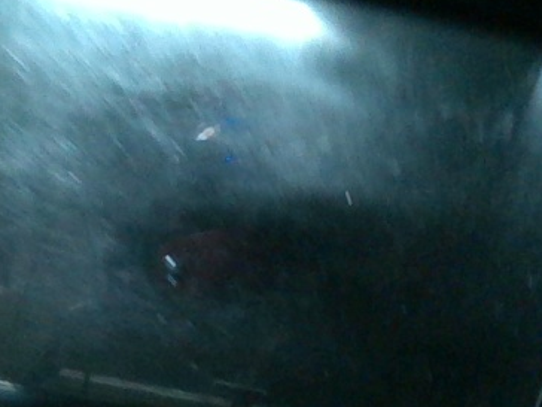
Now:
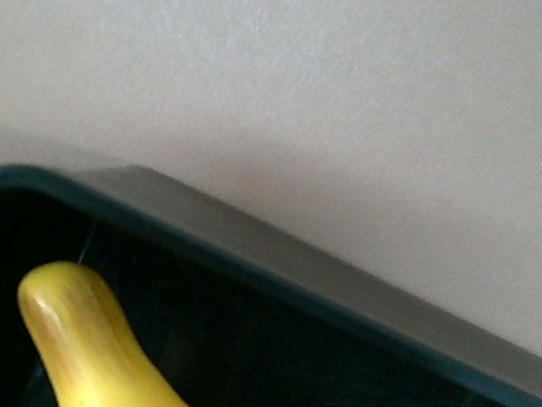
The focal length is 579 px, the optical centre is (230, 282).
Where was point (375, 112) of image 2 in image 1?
out of view
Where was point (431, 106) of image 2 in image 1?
out of view
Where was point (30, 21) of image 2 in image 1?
out of view
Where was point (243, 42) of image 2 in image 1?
out of view
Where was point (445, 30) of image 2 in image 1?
out of view
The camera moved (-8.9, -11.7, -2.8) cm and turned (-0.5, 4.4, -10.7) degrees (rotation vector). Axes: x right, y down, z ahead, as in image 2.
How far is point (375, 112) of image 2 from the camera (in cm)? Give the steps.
Match in image 1: out of view, so can't triangulate
Depth by eye ~ 19.3 cm
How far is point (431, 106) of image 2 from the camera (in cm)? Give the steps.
Match in image 1: out of view, so can't triangulate
Depth by eye ~ 19.3 cm
